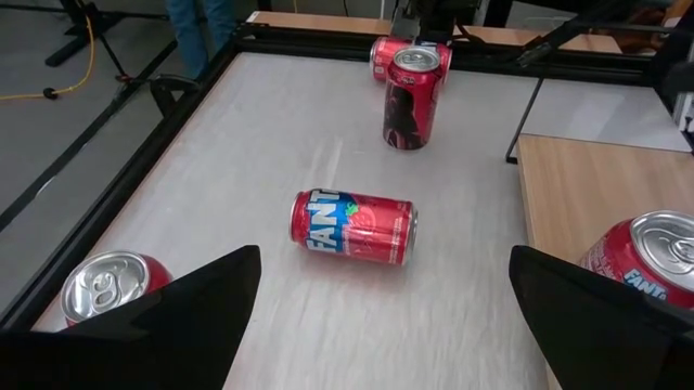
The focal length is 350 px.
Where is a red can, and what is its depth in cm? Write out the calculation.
Position in the image: (413, 85)
Endpoints: (408, 148), (416, 47)
Span in the image = sqrt((416 - 408)**2 + (148 - 47)**2) = 101 px
Real span ~ 12.4 cm
Depth = focal length * real span / span in the image = 350 * 12.4 / 101 = 43.0 cm
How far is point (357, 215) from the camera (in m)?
0.337
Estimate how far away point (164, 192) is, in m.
0.438
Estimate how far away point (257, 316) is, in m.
0.340
